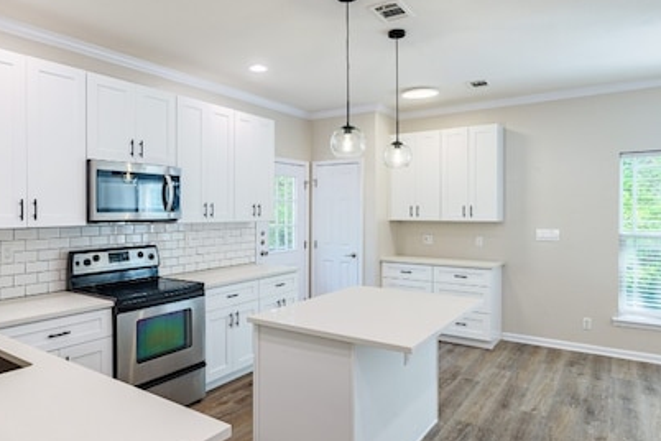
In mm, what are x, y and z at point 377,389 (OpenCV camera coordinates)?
(234, 882, 2441)

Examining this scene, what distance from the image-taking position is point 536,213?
5.14m

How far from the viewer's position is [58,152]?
283 cm

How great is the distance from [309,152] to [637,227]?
3551 mm

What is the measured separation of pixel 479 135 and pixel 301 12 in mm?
2919

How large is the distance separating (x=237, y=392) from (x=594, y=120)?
429cm

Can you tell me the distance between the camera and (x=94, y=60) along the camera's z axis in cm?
339

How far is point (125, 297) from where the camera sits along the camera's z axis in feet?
9.46

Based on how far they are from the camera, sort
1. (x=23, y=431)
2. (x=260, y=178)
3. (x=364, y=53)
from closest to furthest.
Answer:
(x=23, y=431) < (x=364, y=53) < (x=260, y=178)

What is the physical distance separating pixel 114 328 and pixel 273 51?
2.31m

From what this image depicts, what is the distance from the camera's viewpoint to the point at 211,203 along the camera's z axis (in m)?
3.94

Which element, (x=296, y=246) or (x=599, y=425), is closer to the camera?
(x=599, y=425)

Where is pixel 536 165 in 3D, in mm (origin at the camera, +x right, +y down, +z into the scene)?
(2170, -585, 5129)

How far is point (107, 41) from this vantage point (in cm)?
325

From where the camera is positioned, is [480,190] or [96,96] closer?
[96,96]

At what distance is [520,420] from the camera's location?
11.0 ft

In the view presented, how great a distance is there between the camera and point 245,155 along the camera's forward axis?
4.28 m

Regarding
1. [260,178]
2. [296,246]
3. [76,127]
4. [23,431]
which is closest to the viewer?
[23,431]

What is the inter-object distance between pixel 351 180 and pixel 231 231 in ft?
5.65

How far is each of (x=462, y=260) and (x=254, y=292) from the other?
2592 millimetres

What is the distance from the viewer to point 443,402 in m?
3.61

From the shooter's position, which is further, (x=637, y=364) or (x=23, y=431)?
(x=637, y=364)

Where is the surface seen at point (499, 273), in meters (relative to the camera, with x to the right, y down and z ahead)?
(1.82, 0.59, 5.23)
